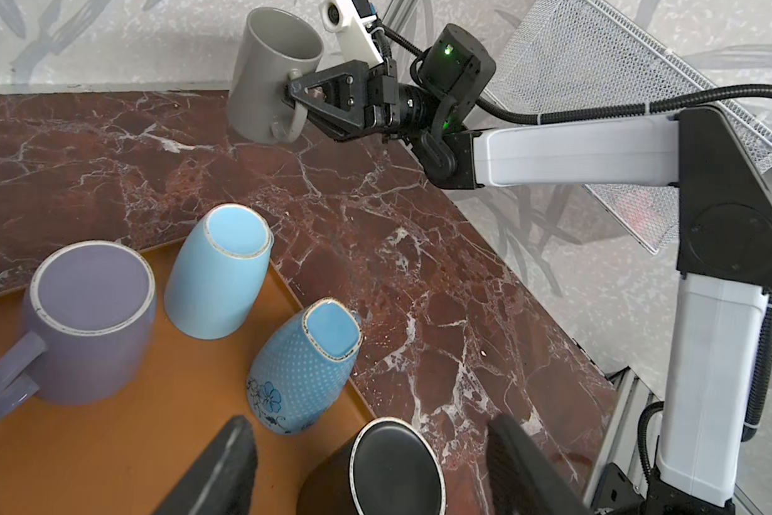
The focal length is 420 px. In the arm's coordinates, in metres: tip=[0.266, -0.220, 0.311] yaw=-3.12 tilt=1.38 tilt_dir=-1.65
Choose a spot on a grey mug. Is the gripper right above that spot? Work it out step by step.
Grey mug: at (270, 74)
Where the gripper would land: below the image
Offset right in the image ≈ -0.049 m
Offset up in the image ≈ 0.363 m
Image right, in the arm's axes = (cos(yaw), sin(yaw)) = (cos(-3.12), sin(-3.12)) = (-1.000, -0.022)
Image up, in the arm's axes = (-sin(yaw), cos(yaw)) = (0.022, -1.000)
Move = offset right * image right + offset up * image up = -0.049 * (-1.000, -0.022) + 0.363 * (0.022, -1.000) = (0.057, -0.362) m
Goal = tip + move = (0.266, -0.220) + (0.057, -0.362) = (0.323, -0.582) m
Length of the move = sqrt(0.057^2 + (-0.362)^2) = 0.366 m
Lined up (within 0.02 m)? 0.366 >= 0.02, so no
